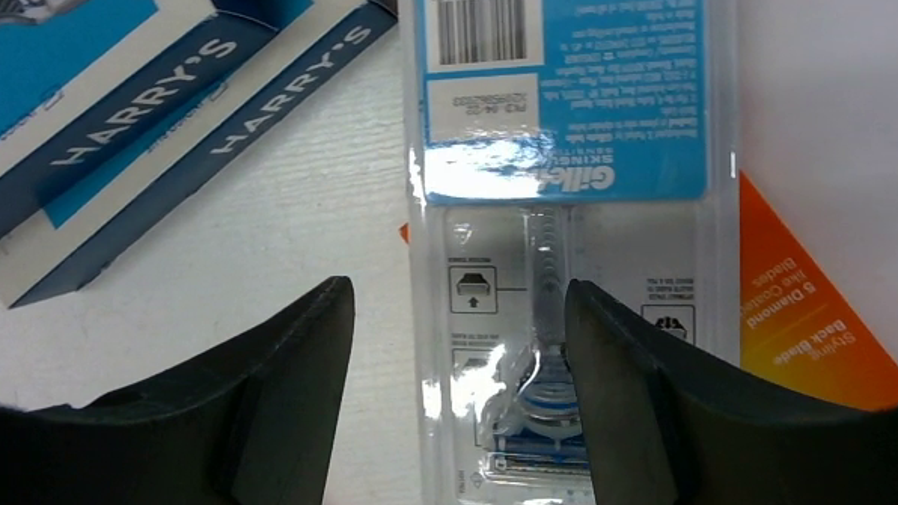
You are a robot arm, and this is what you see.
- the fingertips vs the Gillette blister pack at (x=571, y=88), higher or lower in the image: lower
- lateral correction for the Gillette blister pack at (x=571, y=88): right
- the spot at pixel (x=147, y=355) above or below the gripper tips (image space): below
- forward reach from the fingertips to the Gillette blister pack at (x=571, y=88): 56 mm
